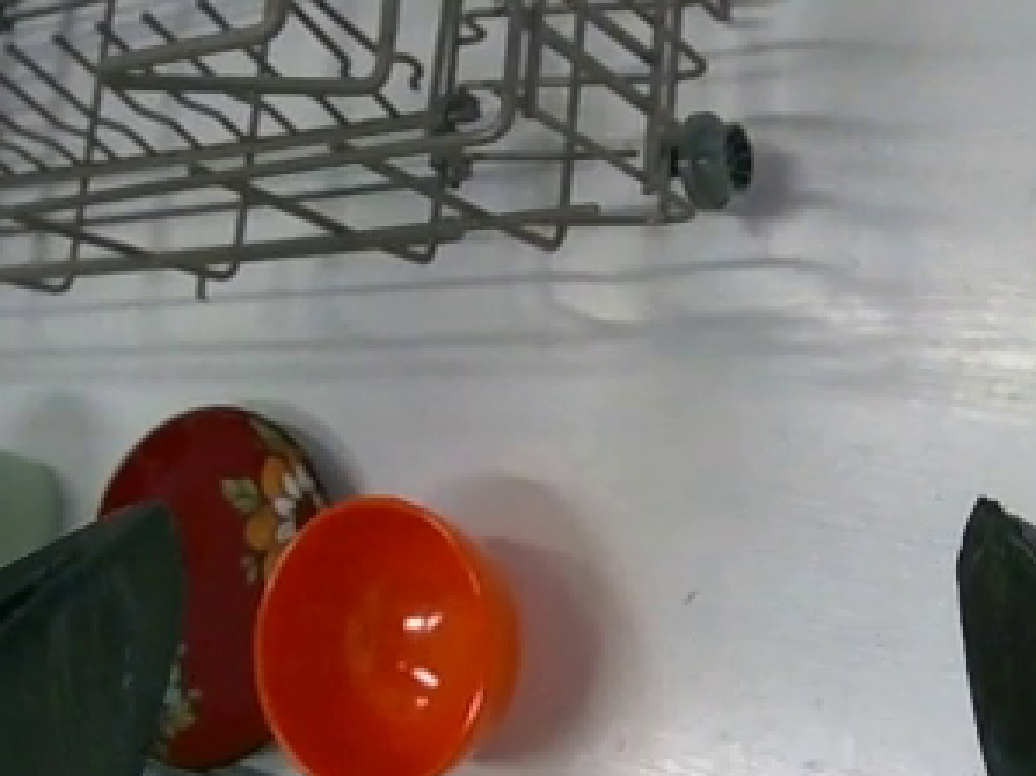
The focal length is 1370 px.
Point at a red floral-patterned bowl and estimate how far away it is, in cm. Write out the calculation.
Location: (241, 485)
Edges: (194, 413), (265, 740)
Apparent size = √((265 - 194)² + (740 - 413)²) = 335 px
True size ≈ 15.1 cm
Distance from the camera = focal length · true size / apparent size = 1370 · 15.1 / 335 = 61.8 cm
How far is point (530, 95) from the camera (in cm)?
55.8
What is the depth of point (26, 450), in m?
0.710
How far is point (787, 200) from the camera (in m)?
0.512
